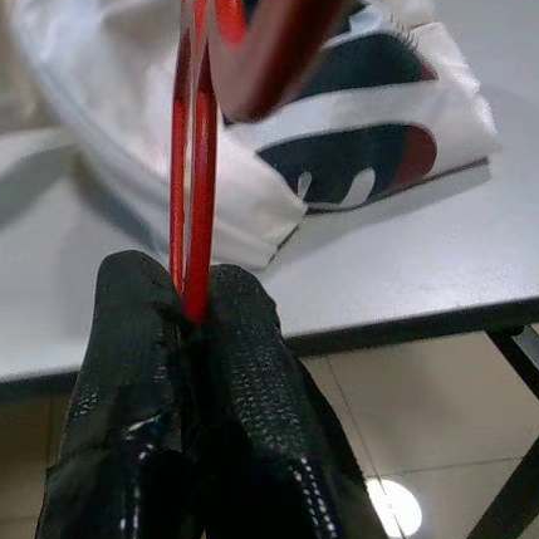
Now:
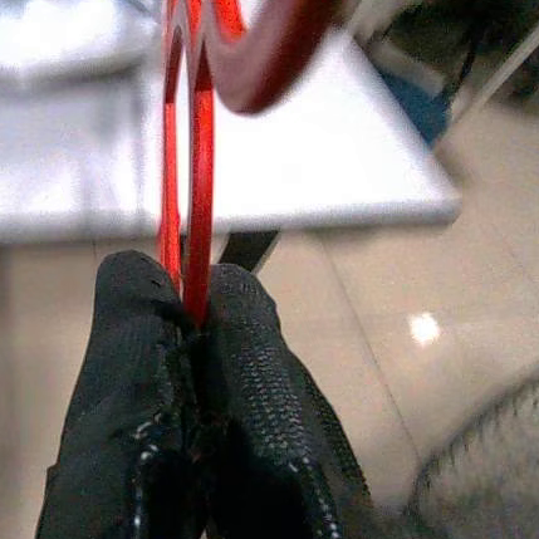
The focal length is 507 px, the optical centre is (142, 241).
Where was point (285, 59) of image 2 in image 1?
on the gripper
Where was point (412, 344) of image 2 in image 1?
out of view
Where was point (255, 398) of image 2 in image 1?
on the gripper
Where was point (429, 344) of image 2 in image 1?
out of view
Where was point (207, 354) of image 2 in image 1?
on the gripper
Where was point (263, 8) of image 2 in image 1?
on the gripper
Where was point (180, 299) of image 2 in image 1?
on the gripper
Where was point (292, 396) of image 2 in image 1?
on the gripper
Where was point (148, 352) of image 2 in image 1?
on the gripper
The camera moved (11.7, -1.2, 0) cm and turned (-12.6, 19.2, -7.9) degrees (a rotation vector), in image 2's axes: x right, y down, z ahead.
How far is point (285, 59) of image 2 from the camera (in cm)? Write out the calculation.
Same point in image 1: it moves with the camera, so can't triangulate
Depth ~ 5.8 cm
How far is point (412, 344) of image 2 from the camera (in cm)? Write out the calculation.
Same point in image 1: out of view, so can't triangulate
Depth ~ 106.0 cm
